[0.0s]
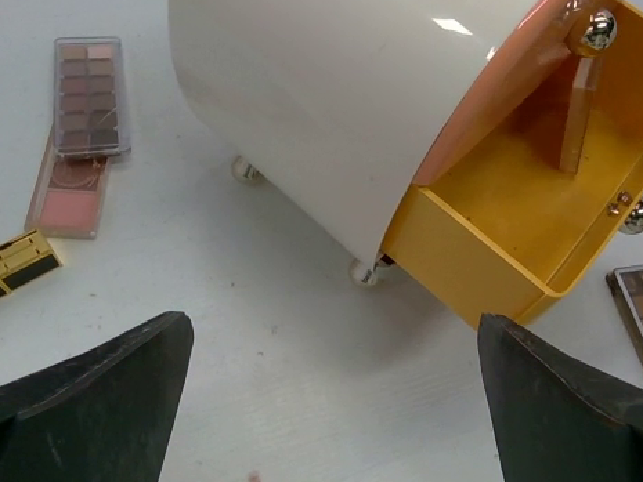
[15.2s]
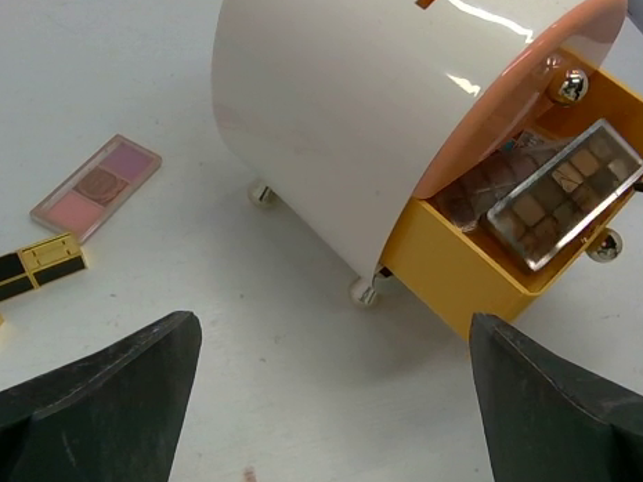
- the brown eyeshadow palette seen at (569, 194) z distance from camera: 13.3 in
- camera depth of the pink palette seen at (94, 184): 18.0 in
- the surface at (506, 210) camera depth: 13.5 in
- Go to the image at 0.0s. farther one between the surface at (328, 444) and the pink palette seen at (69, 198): The pink palette seen at (69, 198)
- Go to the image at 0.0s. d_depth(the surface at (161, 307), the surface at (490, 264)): 5.5 in
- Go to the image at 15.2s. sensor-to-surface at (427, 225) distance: 11.4 in
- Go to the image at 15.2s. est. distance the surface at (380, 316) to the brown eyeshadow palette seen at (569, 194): 6.9 in
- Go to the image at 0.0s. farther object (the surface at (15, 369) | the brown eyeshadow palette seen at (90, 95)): The brown eyeshadow palette seen at (90, 95)
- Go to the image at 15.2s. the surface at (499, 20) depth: 10.4 in
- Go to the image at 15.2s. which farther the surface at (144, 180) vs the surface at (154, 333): The surface at (144, 180)
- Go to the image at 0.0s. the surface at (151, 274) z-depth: 15.4 in
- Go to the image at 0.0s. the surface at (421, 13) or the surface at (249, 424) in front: The surface at (421, 13)
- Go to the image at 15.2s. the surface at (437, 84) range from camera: 10.5 in
